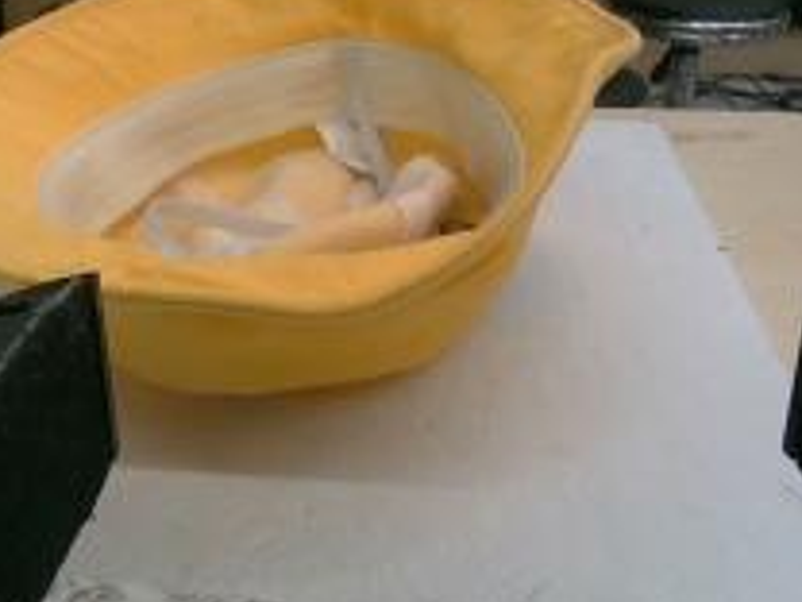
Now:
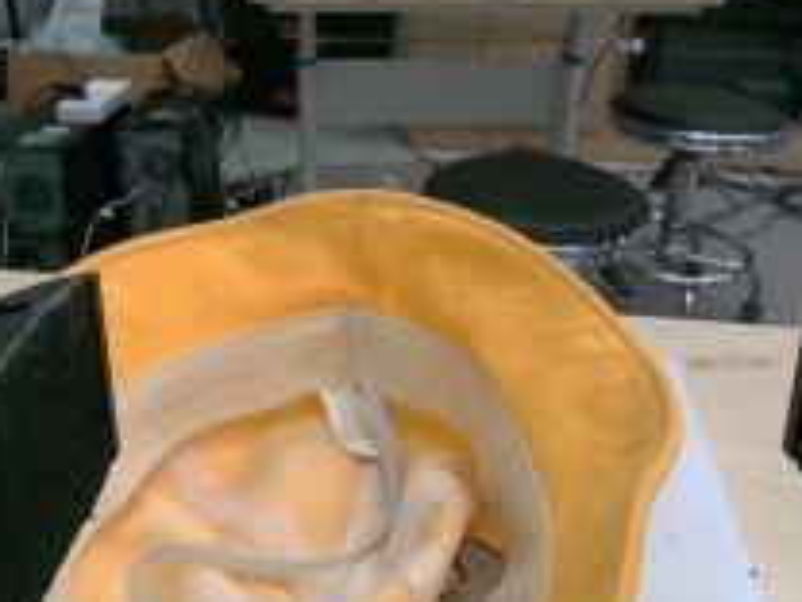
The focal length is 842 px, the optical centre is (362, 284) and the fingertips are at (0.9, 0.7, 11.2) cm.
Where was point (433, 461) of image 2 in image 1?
[423, 157]
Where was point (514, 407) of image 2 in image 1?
[492, 83]
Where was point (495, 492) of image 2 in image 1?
[477, 168]
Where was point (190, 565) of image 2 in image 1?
[200, 226]
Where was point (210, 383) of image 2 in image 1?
[213, 109]
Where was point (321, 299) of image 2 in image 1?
[313, 31]
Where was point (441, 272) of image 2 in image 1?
out of view
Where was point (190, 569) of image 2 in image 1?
[200, 228]
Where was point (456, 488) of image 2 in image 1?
[444, 169]
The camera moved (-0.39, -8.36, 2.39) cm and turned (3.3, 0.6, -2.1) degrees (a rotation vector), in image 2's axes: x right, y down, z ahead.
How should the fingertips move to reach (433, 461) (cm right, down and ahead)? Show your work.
In image 1: (423, 157)
Lens distortion: small
Corrected for the turn = (423, 157) rotated by (-3.3, -0.6, 2.1) degrees = (417, 208)
Shift in y = 208 - 461 = -253 px
Pixels from centre = 208 - 284 = -76 px
Depth = (focal length * move down - pixels from centre * move ahead) / shift = (842 * (-8.36) - (-76) * 2.39) / (-253) = (-7039.12 - (-181.64)) / (-253) = -6857.48 / (-253) = 27.1 cm
Right of the camera = (x - centre x) * depth / focal length = (433 - 362) * 27.1 / 842 = 2.3 cm
Down from the camera = (y - centre y) * depth / focal length = (461 - 284) * 27.1 / 842 = 5.7 cm
From the fingertips = (right, down, depth) - fingertips = (2.3, 5.7, 27.1) - (0.9, 0.7, 11.2) = (1.4, 5.0, 15.9) cm
If I closed now, would that point be between the fingertips? no
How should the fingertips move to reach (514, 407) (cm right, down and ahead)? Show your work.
In image 1: (492, 83)
Lens distortion: small
Corrected for the turn = (492, 83) rotated by (-3.3, -0.6, 2.1) degrees = (488, 139)
Shift in y = 139 - 407 = -268 px
Pixels from centre = 139 - 284 = -145 px
Depth = (focal length * move down - pixels from centre * move ahead) / shift = (842 * (-8.36) - (-145) * 2.39) / (-268) = (-7039.12 - (-346.55)) / (-268) = -6692.57 / (-268) = 25.0 cm
Right of the camera = (x - centre x) * depth / focal length = (514 - 362) * 25.0 / 842 = 4.5 cm
Down from the camera = (y - centre y) * depth / focal length = (407 - 284) * 25.0 / 842 = 3.7 cm
From the fingertips = (right, down, depth) - fingertips = (4.5, 3.7, 25.0) - (0.9, 0.7, 11.2) = (3.6, 3.0, 13.8) cm
If I closed now, would that point be between the fingertips? no
